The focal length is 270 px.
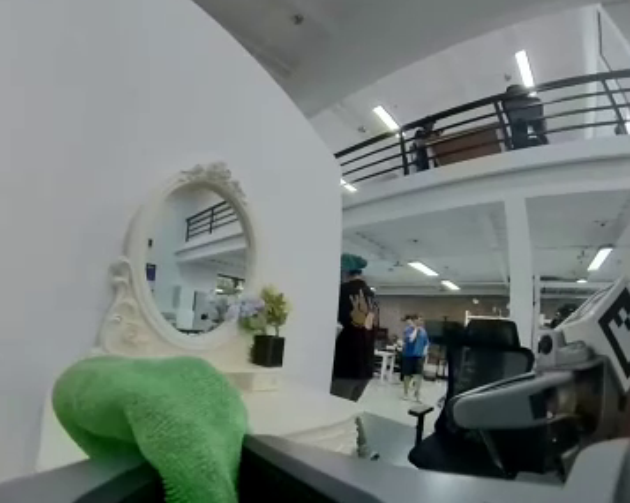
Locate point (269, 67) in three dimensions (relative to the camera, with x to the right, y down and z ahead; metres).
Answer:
(-0.635, -3.464, 4.691)

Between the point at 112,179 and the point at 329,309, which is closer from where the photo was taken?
the point at 112,179

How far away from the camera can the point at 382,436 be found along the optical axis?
2.319m

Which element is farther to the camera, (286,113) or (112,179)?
(286,113)

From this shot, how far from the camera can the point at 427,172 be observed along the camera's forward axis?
11.446ft

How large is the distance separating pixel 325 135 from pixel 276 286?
4741mm

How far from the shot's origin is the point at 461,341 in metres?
1.733

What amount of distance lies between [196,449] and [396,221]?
412.6 cm

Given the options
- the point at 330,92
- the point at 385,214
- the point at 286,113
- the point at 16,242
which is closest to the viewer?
the point at 16,242

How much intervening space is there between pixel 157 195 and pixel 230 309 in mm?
497

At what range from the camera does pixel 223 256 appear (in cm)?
104.6

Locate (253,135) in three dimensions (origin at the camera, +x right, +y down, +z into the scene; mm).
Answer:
(-275, -583, 1284)

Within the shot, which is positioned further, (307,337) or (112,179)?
(307,337)

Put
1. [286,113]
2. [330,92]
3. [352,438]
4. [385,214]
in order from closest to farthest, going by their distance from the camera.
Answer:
1. [352,438]
2. [286,113]
3. [385,214]
4. [330,92]

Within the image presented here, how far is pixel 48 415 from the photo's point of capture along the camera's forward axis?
31.6cm

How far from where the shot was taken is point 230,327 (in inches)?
38.45

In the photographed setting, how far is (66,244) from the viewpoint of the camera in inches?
22.99

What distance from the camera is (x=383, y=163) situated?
4.230 m

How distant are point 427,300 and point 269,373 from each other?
702.5 centimetres

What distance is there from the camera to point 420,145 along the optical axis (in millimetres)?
3959

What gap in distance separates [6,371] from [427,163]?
14.846ft

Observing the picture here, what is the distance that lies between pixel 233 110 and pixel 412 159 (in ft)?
10.878

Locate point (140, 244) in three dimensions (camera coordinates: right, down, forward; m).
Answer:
(-0.554, -0.044, 0.742)
